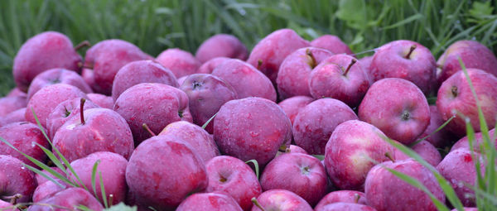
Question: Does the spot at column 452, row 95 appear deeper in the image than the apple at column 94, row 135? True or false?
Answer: true

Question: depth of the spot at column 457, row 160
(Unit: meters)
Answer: 0.646m

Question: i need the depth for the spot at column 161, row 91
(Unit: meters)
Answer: 0.706m

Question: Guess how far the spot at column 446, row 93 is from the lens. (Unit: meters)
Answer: 0.774m

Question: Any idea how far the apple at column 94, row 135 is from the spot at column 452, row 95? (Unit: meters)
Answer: 0.378m

